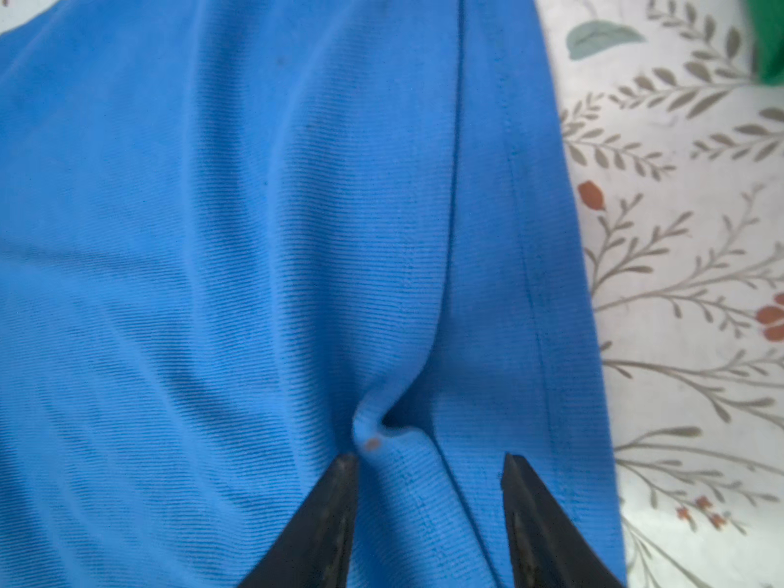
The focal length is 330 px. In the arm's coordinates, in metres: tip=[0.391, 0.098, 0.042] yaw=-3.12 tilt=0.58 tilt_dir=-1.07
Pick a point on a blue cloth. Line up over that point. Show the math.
Blue cloth: pixel (274, 264)
Spot straight below the gripper: (448, 436)
Gap right in the picture ≈ -0.059 m
Gap up in the picture ≈ 0.059 m
Picture right, in the arm's axes = (cos(yaw), sin(yaw)) = (cos(-3.12), sin(-3.12)) = (-1.000, -0.022)
Picture up, in the arm's axes = (-sin(yaw), cos(yaw)) = (0.022, -1.000)
Move = gap right × picture right + gap up × picture up = -0.059 × (-1.000, -0.022) + 0.059 × (0.022, -1.000) = (0.060, -0.058) m
Goal = tip + move = (0.391, 0.098) + (0.060, -0.058) = (0.451, 0.040) m
Length of the move = √(0.060² + (-0.058)²) = 0.083 m
Lined up already (within 0.02 m)? 0.083 ≥ 0.02, so no
